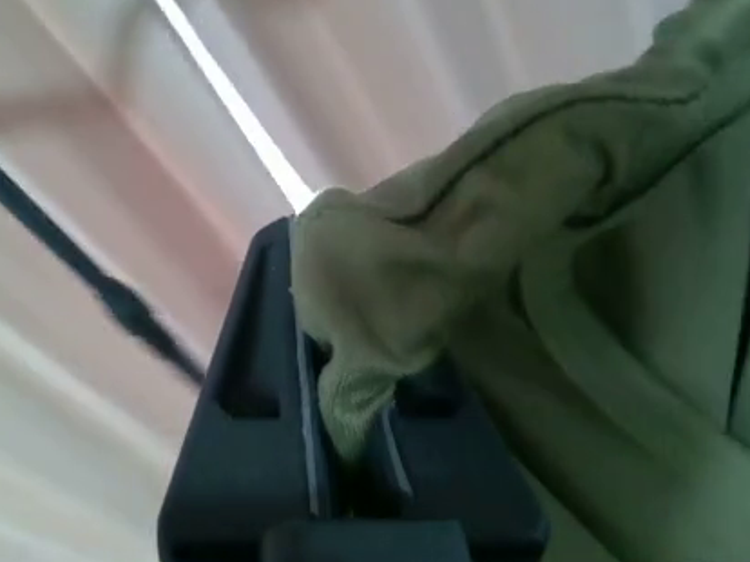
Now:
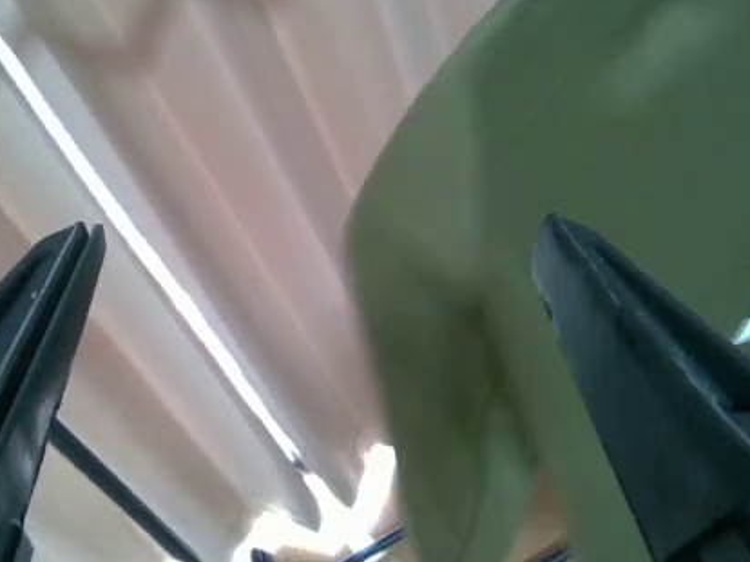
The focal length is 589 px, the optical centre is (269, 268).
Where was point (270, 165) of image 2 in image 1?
[447, 109]
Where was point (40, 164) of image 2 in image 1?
[195, 112]
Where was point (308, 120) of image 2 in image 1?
[496, 52]
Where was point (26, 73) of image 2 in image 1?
[184, 15]
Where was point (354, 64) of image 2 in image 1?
out of view
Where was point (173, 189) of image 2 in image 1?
[333, 136]
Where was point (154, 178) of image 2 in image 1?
[314, 125]
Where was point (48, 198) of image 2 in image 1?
[202, 147]
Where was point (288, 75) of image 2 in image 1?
out of view
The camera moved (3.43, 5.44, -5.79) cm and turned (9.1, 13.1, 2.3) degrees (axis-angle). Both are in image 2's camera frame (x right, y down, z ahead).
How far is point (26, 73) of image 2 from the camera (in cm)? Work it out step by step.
Same point in image 1: (184, 15)
Lens distortion: small
Without the rotation = (184, 15) rotated by (-9.1, -13.1, -2.3) degrees = (39, 114)
Disparity in y = 114 - 73 = 41 px
Pixels from centre = 114 - 268 = -154 px
Depth = (focal length · move down - pixels from centre · move ahead) / disparity = (589 · 5.44 - (-154) · (-5.79)) / 41 = (3204.16 - 891.66) / 41 = 2312.5 / 41 = 56.4 cm
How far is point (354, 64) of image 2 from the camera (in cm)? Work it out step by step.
Same point in image 1: out of view, so can't triangulate
Depth ≈ 71.8 cm
